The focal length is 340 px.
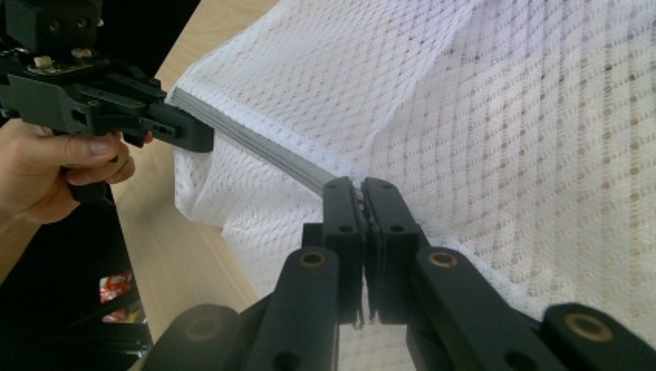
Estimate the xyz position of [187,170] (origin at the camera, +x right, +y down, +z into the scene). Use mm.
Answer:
(-87, -9, 209)

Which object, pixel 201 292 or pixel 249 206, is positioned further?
pixel 201 292

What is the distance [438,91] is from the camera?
0.15m

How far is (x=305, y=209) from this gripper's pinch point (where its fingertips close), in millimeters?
61

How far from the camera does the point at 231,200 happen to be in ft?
0.65

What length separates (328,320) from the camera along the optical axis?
5.3cm

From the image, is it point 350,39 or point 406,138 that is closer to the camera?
point 406,138

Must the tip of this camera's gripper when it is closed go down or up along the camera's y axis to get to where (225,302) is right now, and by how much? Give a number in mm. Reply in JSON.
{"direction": "down", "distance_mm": 69}

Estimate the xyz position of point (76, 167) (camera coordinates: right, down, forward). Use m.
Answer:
(-0.170, -0.012, 0.226)

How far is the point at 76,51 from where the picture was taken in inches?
7.77

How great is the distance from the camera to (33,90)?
0.17m

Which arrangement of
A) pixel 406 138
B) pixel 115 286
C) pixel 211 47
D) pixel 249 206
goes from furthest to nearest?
pixel 115 286, pixel 211 47, pixel 249 206, pixel 406 138

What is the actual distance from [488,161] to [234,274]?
165 mm

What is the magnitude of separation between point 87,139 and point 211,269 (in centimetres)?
11.2

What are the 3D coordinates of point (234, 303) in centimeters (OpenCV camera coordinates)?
(-5.8, 7.4, 20.9)

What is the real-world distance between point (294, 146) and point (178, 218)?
0.18 meters

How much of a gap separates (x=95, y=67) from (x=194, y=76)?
6.2cm

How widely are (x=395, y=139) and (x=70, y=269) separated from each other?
1699 millimetres

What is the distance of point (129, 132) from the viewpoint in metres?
0.20

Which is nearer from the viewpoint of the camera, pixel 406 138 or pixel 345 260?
pixel 345 260

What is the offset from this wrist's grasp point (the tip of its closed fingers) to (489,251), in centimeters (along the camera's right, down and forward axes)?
(4.9, 1.7, 0.6)

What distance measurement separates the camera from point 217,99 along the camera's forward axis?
0.18 m

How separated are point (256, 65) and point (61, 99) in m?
0.10

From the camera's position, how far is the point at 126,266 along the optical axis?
156.5 cm

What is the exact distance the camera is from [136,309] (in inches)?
57.94

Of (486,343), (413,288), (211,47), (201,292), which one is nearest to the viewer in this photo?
(486,343)

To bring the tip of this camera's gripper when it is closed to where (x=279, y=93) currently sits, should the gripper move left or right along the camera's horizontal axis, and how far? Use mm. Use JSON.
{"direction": "left", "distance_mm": 35}
